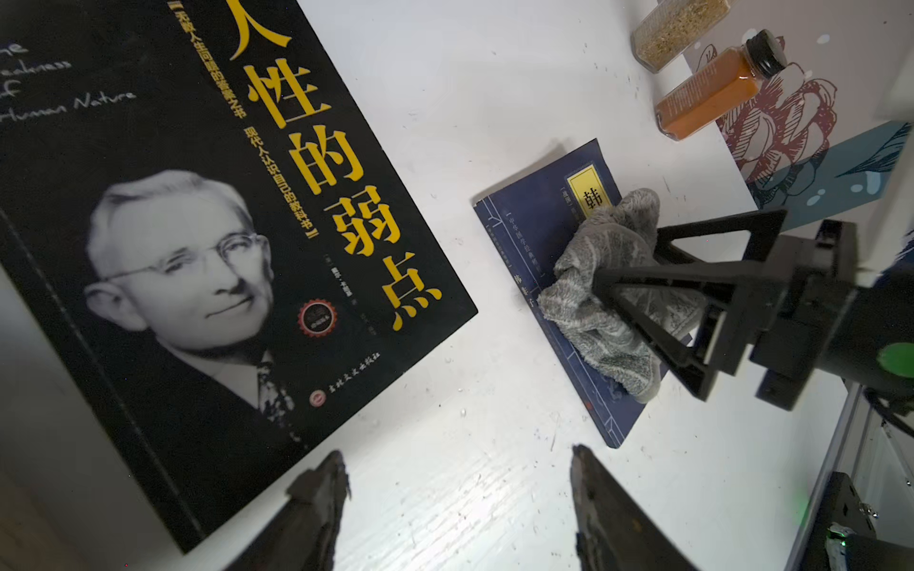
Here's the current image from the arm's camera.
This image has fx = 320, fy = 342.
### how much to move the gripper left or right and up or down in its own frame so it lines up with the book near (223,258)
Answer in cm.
The sideways and vertical offset from the gripper's axis to the book near (223,258) is 9.4cm to the left and 3.8cm up.

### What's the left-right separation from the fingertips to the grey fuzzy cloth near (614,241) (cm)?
For the grey fuzzy cloth near (614,241): 10.2cm to the right.

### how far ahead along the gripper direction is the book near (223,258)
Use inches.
The book near (223,258) is 2.2in ahead.

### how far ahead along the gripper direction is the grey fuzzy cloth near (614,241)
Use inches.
About 5.2in along the axis.

